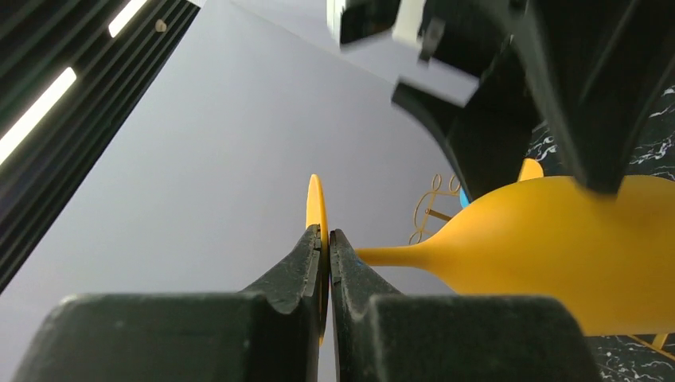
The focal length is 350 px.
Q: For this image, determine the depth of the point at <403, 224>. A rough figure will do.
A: 85 centimeters
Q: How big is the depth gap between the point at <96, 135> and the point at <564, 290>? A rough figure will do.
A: 260 centimeters
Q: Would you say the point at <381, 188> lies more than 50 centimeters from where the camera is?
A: Yes
